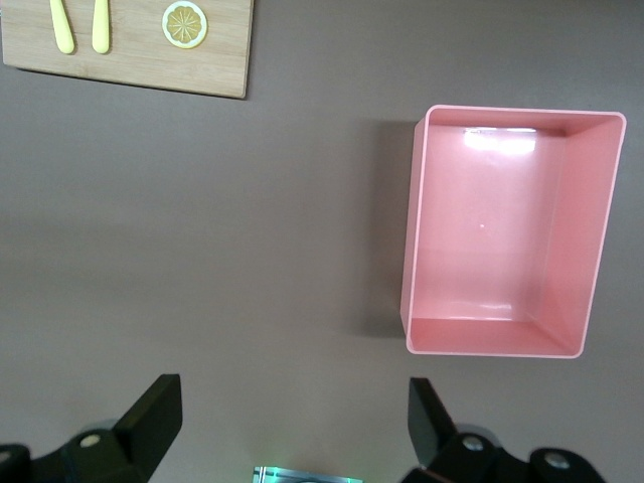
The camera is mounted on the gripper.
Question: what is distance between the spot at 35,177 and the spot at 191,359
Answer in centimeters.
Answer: 36.5 cm

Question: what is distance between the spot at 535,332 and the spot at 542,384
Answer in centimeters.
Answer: 11.8 cm

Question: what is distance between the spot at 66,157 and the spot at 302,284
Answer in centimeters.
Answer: 39.7 cm

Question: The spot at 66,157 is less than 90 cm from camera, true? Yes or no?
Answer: Yes

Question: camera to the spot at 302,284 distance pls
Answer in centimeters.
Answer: 61.0 cm

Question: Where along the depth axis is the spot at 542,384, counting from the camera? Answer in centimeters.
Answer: 64.6 cm

